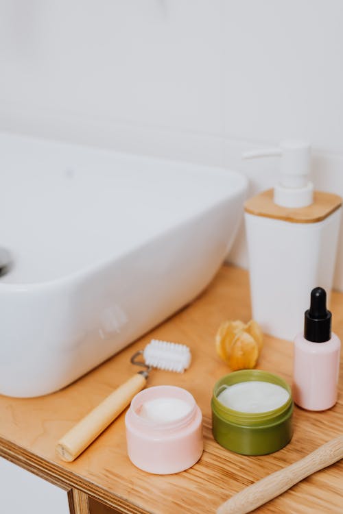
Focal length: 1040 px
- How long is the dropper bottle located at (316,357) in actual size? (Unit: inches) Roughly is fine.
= 3
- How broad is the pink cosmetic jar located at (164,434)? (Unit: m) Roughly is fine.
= 0.05
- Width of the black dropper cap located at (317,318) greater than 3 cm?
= Nope
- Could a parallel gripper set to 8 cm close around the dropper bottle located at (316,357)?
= Yep
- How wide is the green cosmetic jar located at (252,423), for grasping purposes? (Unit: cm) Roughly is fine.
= 6
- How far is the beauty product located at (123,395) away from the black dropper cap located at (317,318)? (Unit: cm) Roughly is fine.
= 16
